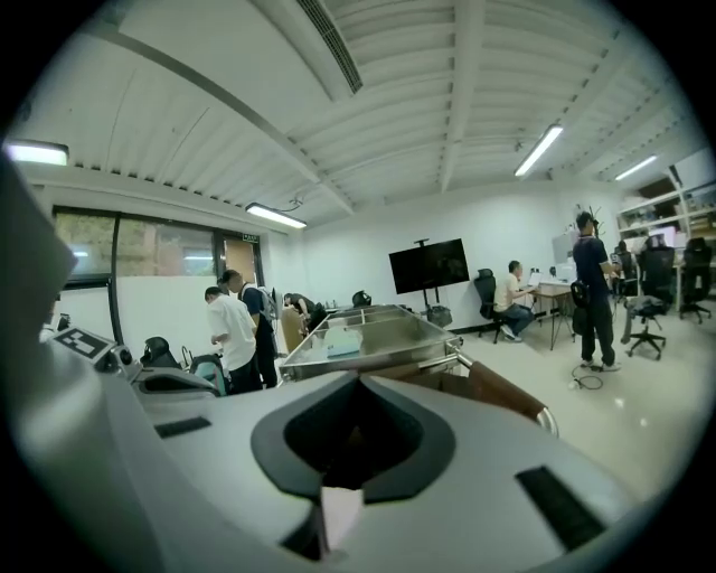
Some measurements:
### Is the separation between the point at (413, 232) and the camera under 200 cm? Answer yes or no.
No

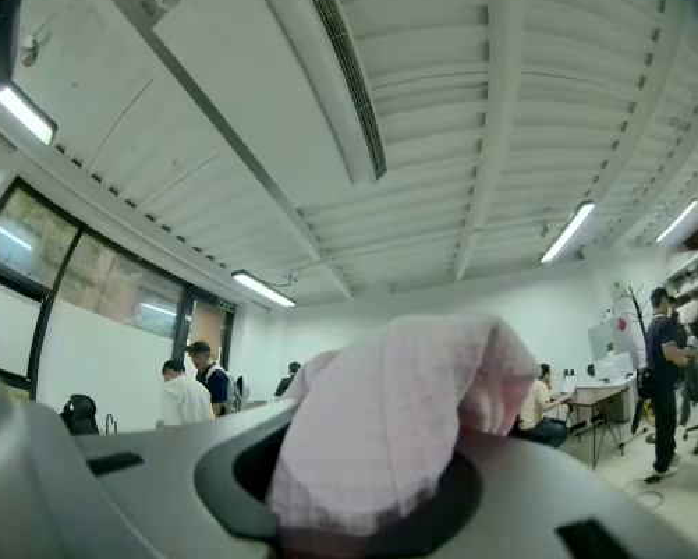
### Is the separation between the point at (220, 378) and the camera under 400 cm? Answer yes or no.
Yes

